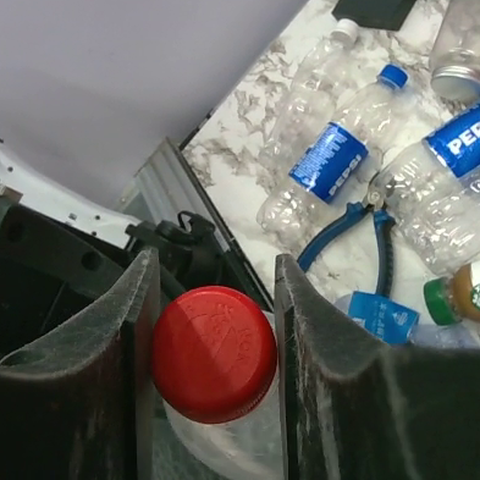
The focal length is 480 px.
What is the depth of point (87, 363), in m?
0.069
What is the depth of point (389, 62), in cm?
58.6
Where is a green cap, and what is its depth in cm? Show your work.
Pixel: (437, 294)
Opposite edges: (432, 279), (446, 324)
Span in the image = √((446 - 432)² + (324 - 279)²) = 47 px
True span ≈ 3.8 cm
Depth = focal length · true span / span in the image = 480 · 3.8 / 47 = 38.8 cm
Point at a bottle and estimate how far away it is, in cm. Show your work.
Pixel: (364, 128)
Opposite edges: (278, 237), (407, 76)
Span in the image = √((407 - 278)² + (237 - 76)²) = 206 px
True span ≈ 23.2 cm
Depth = focal length · true span / span in the image = 480 · 23.2 / 206 = 54.1 cm
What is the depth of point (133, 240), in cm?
53.1
